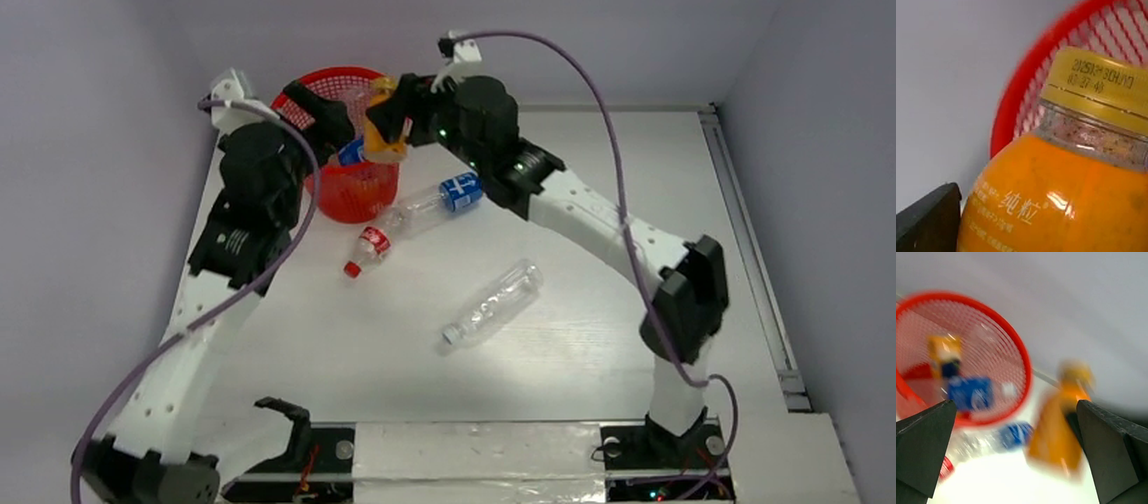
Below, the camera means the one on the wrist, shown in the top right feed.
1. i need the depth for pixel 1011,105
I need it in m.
0.392m.
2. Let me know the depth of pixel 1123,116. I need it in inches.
About 5.2in from the camera.
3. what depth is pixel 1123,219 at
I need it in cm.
About 12.4cm.
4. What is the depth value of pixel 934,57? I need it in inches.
Close to 24.1in.
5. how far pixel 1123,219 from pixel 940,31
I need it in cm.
Around 51.7cm.
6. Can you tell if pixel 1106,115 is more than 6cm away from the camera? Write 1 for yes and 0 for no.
1
